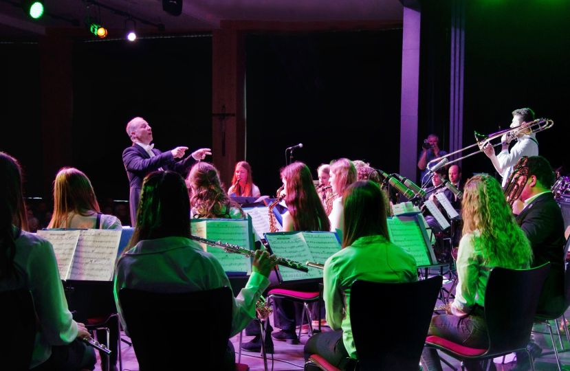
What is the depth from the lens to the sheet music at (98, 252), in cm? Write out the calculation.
Edges: (68, 279), (121, 230)
Actual size parallel to the image plane ~ 35.8 cm
Apparent size = sqrt((121 - 68)**2 + (279 - 230)**2) = 72 px
Focal length ~ 590 px
Depth = focal length * actual size / apparent size = 590 * 35.8 / 72 = 293.4 cm
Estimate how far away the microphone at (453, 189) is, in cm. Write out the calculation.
Edges: (444, 181), (462, 197)
Actual size parallel to the image plane ~ 25.6 cm
Apparent size = sqrt((462 - 444)**2 + (197 - 181)**2) = 24 px
Depth = focal length * actual size / apparent size = 590 * 25.6 / 24 = 629.3 cm
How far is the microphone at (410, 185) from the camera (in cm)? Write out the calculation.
Edges: (394, 174), (425, 196)
Actual size parallel to the image plane ~ 36.3 cm
Apparent size = sqrt((425 - 394)**2 + (196 - 174)**2) = 38 px
Depth = focal length * actual size / apparent size = 590 * 36.3 / 38 = 563.6 cm
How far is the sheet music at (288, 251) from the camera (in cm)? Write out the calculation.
Edges: (283, 232), (299, 280)
Actual size parallel to the image plane ~ 27.1 cm
Apparent size = sqrt((299 - 283)**2 + (280 - 232)**2) = 51 px
Depth = focal length * actual size / apparent size = 590 * 27.1 / 51 = 313.5 cm
